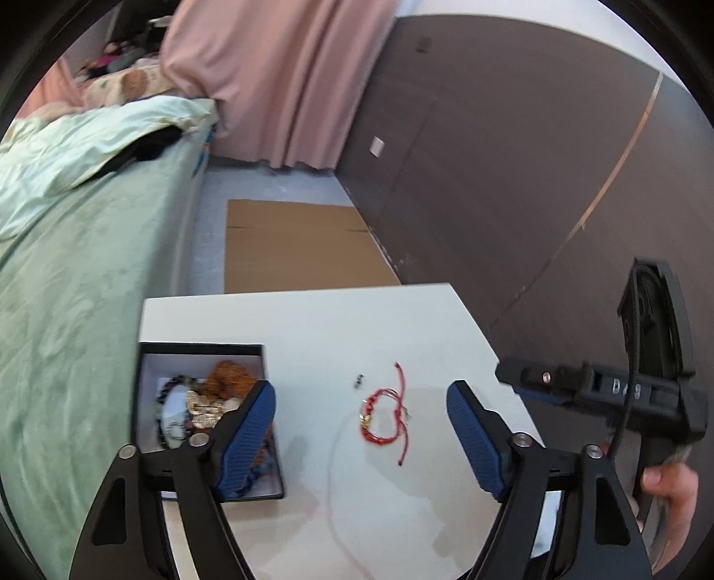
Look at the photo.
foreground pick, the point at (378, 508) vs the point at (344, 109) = point at (378, 508)
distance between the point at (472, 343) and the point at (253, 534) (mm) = 350
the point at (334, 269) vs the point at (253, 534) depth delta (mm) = 911
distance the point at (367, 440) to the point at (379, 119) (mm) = 1435
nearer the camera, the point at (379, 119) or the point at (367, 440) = point at (367, 440)
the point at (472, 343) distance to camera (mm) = 366
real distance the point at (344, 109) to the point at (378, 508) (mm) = 1696
